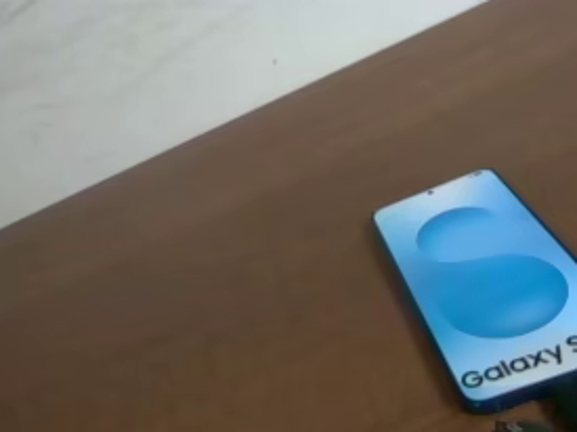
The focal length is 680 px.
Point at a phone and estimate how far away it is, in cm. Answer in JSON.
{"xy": [529, 324], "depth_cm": 29.8}
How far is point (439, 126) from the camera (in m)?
0.475
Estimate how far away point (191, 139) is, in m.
0.634
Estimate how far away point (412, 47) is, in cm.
60.1
